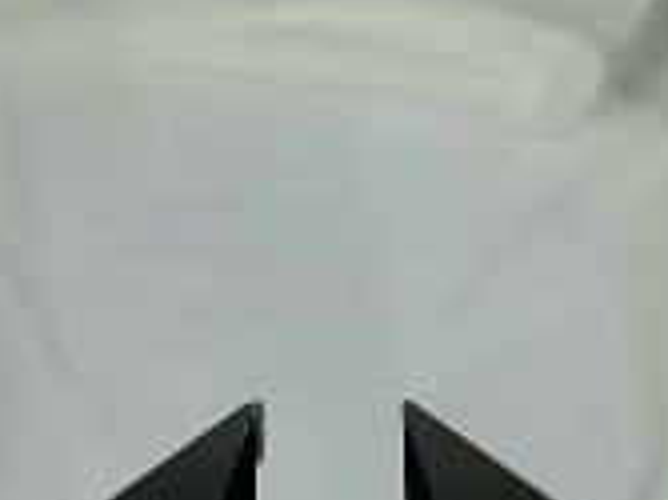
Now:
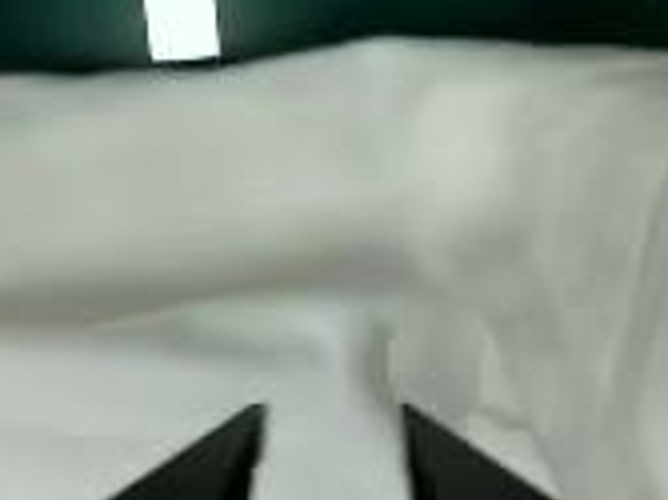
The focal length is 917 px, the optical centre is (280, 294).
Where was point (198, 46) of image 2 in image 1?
out of view
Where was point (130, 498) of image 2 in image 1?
on the gripper
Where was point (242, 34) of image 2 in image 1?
out of view
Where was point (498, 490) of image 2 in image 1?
on the gripper
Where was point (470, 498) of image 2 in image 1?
on the gripper
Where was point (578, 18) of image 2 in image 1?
out of view
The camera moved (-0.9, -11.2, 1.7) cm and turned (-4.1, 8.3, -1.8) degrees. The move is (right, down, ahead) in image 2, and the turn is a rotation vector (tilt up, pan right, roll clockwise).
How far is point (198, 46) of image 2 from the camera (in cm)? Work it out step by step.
Same point in image 1: out of view, so can't triangulate
Estimated depth ≈ 25.6 cm
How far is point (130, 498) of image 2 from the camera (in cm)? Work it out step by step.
Same point in image 1: it moves with the camera, so can't triangulate
Estimated depth ≈ 12.5 cm
